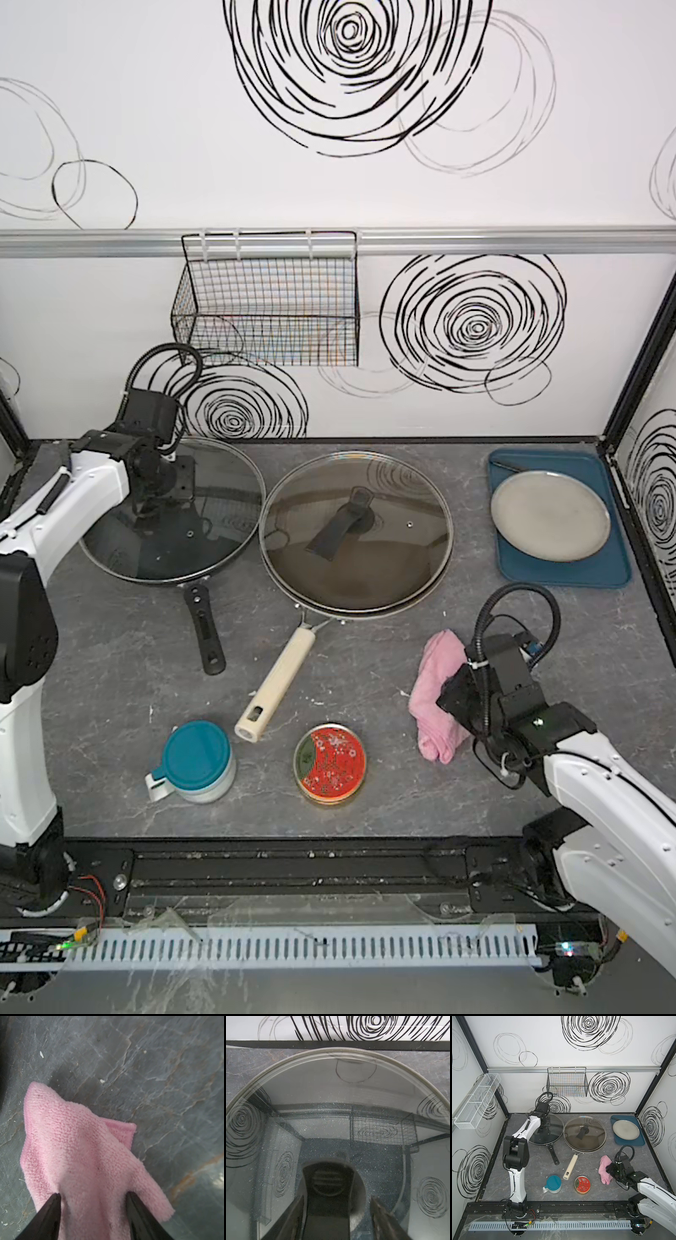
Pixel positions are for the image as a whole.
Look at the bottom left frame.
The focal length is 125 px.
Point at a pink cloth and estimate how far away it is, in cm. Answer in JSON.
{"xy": [73, 1141], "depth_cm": 9.6}
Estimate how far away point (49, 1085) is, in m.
0.14
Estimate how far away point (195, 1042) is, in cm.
7.9
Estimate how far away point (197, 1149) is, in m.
0.08
